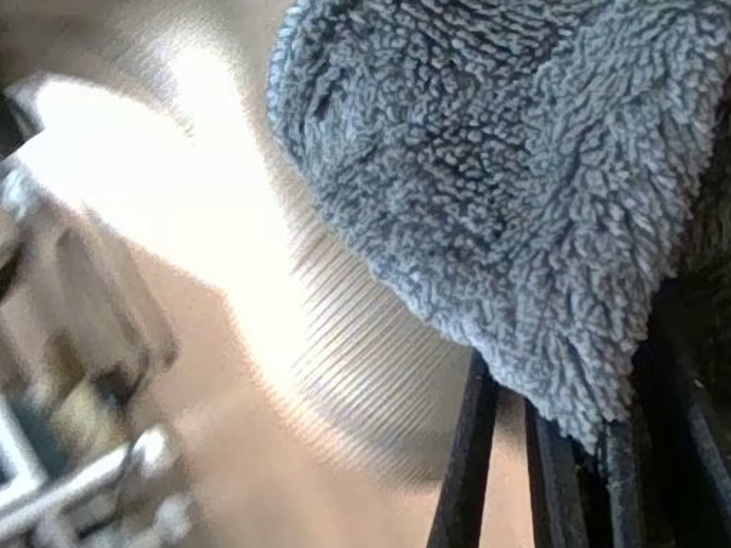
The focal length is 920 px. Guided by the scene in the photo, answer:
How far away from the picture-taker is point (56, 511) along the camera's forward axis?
1265 millimetres

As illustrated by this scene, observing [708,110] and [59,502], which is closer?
[708,110]

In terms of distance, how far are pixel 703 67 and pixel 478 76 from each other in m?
0.027

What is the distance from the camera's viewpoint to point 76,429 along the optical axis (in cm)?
164.1

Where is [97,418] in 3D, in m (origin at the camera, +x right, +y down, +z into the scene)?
(-0.429, 0.238, 1.565)

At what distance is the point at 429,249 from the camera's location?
10.5 cm

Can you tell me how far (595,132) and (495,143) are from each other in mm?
12

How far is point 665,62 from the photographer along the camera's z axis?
9.7 centimetres

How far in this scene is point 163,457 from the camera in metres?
1.313

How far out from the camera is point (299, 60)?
4.59 inches

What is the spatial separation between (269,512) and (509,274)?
0.886 m

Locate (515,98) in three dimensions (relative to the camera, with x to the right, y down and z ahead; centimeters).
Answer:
(1.8, -2.1, 10.8)

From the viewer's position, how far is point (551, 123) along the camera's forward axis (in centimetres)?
10.3

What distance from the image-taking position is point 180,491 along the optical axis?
4.499ft

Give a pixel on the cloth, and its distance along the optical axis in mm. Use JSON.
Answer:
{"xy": [721, 63], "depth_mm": 96}
